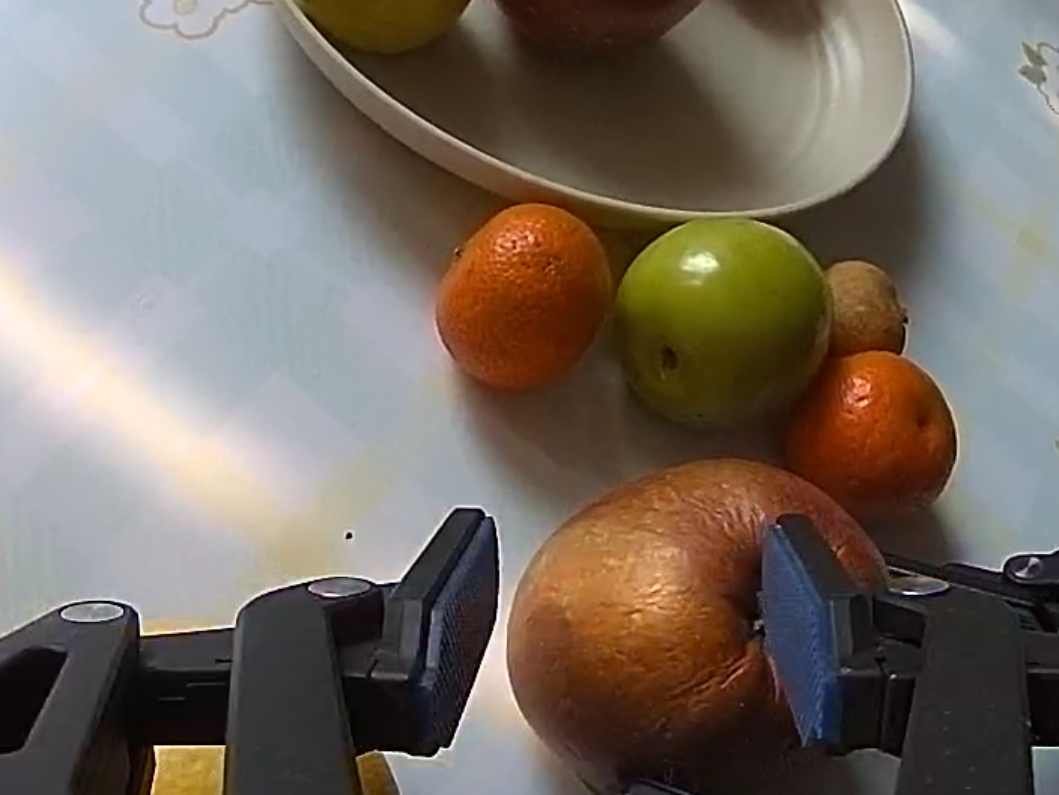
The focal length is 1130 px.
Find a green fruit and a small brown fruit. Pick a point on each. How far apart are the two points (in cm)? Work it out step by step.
Green fruit: at (719, 315), depth ≈ 22.4 cm
Small brown fruit: at (870, 321), depth ≈ 26.1 cm
Offset in the image plane ≈ 3.9 cm
Depth offset = 26.1 - 22.4 = 3.7 cm
Distance = √(offset in the image plane² + depth offset²) = √(3.9² + 3.7²) = 5.4 cm
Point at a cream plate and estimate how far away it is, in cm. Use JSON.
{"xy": [769, 104], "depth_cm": 32.2}
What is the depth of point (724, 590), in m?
0.166
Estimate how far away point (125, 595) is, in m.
0.182
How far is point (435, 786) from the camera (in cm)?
18.4
